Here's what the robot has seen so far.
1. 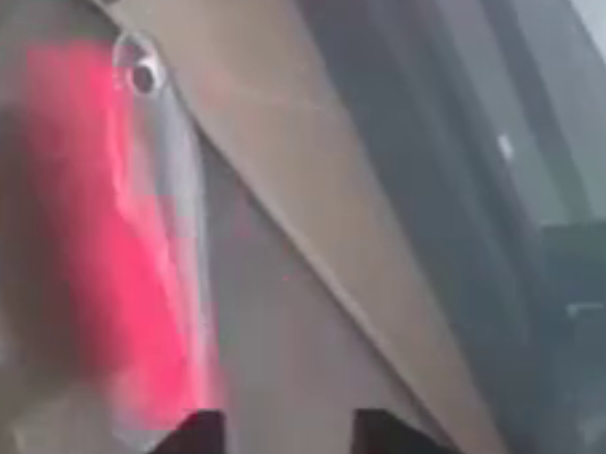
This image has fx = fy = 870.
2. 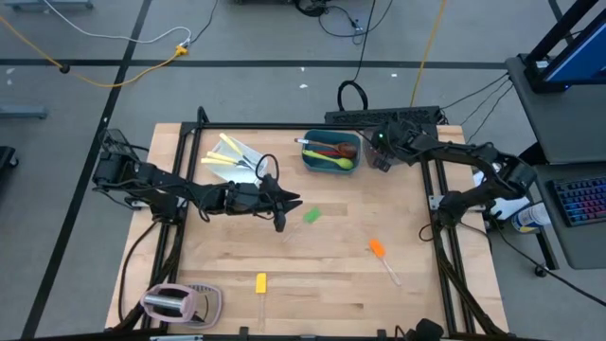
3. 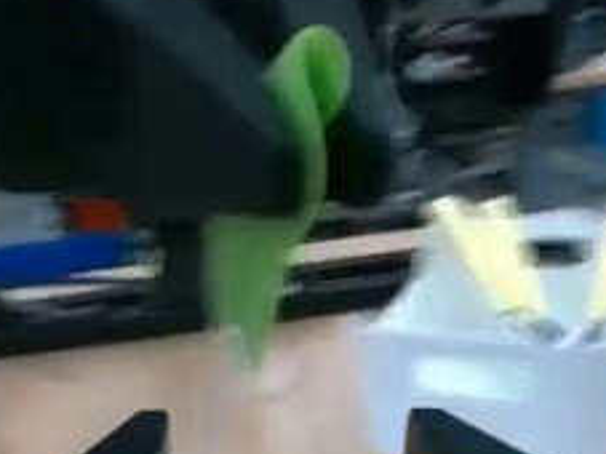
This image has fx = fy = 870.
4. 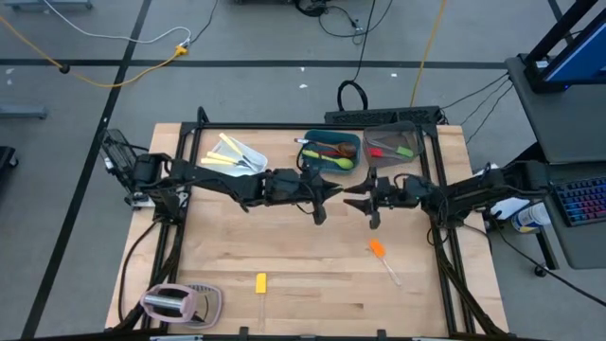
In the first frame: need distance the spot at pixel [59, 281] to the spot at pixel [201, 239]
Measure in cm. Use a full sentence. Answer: The Euclidean distance from the spot at pixel [59, 281] to the spot at pixel [201, 239] measures 3.1 centimeters.
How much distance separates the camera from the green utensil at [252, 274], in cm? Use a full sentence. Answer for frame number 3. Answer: The estimated depth of the green utensil at [252, 274] from the camera is 12.3 centimeters.
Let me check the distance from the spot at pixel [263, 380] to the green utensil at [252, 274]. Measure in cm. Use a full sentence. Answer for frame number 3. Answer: Measured point to point, the spot at pixel [263, 380] and the green utensil at [252, 274] are 45.8 centimeters apart.
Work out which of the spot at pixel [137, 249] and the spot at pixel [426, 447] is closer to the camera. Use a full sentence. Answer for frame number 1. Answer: Comparing the spot at pixel [137, 249] and the spot at pixel [426, 447], the smaller distance from the camera belongs to the spot at pixel [426, 447].
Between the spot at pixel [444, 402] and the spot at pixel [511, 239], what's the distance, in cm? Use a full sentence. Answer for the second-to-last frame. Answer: The estimated distance from the spot at pixel [511, 239] to the spot at pixel [444, 402] is 16.0 centimeters.
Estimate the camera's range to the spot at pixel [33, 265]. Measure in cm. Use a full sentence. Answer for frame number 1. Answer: In camera coordinates, the spot at pixel [33, 265] has a depth of 15.2 centimeters.
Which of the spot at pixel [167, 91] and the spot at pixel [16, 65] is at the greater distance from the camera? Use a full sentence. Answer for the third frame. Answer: Depth comparison of the spot at pixel [167, 91] and the spot at pixel [16, 65]: the farther is the spot at pixel [16, 65].
